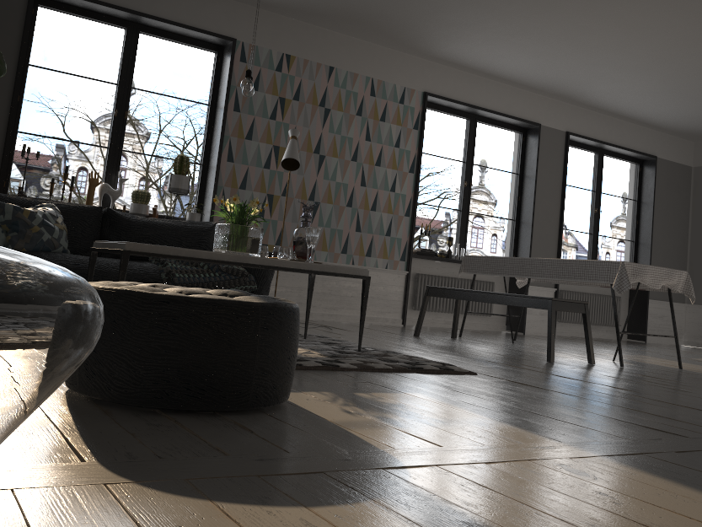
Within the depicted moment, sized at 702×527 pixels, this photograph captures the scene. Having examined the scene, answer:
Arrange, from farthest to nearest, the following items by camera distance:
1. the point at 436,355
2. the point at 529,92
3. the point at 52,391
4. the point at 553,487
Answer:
1. the point at 529,92
2. the point at 436,355
3. the point at 553,487
4. the point at 52,391

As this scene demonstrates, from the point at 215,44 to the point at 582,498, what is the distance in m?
6.38

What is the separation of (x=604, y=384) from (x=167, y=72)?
3686 cm

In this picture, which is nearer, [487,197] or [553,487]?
[553,487]

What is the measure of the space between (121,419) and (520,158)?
26.0ft

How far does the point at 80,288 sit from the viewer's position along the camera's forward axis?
0.56m

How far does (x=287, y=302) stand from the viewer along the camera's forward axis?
2.51 m

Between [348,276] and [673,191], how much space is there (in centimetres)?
786

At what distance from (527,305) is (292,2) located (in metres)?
3.65

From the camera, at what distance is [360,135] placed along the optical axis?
7.86 metres

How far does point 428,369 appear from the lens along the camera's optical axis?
390cm

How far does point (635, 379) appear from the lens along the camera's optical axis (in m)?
4.73

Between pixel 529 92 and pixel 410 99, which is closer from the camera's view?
pixel 410 99

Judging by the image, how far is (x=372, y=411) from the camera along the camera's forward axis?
2.58m

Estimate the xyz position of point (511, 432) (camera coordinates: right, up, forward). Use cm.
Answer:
(52, -54, 244)

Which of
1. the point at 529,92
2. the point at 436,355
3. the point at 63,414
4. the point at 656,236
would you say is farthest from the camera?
the point at 656,236

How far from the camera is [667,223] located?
10526 millimetres

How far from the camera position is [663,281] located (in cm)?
583

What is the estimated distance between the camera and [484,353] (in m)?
5.54

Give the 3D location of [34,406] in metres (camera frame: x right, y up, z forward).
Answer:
(-0.22, -0.10, 0.55)

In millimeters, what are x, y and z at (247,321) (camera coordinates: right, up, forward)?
(-307, -170, 2260)

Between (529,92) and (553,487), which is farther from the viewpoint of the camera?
(529,92)

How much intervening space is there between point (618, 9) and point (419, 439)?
531 cm
